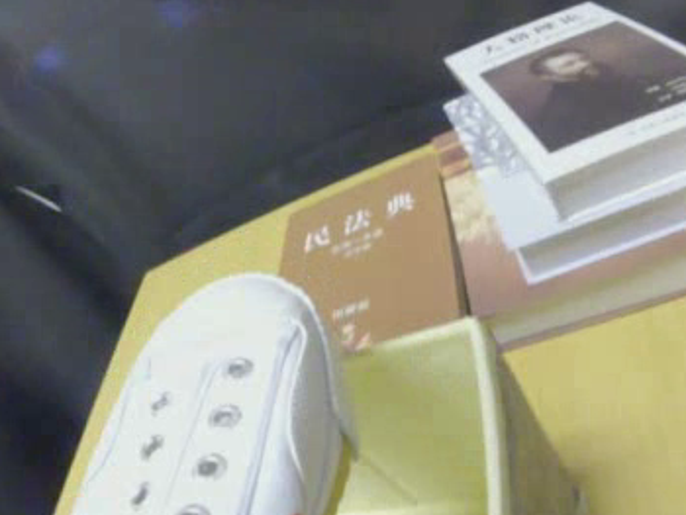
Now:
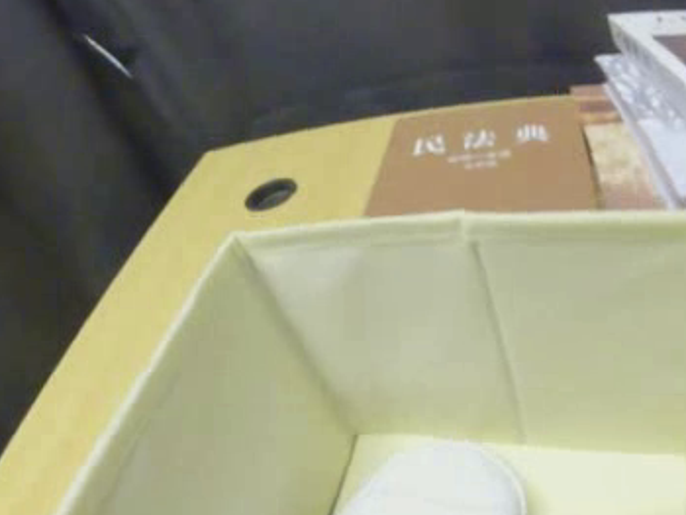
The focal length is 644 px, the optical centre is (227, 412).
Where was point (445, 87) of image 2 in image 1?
[345, 151]
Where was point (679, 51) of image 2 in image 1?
[500, 87]
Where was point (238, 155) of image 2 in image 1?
[169, 275]
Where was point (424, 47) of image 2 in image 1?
[306, 127]
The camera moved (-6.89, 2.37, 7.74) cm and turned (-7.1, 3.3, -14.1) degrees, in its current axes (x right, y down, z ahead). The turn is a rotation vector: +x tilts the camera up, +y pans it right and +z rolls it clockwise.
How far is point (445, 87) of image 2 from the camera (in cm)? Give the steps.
Same point in image 1: (345, 151)
Lens distortion: too large to triangulate
Depth ≈ 70.8 cm
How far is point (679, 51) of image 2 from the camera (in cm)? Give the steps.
Same point in image 1: (500, 87)
Lens distortion: too large to triangulate
Depth ≈ 30.8 cm
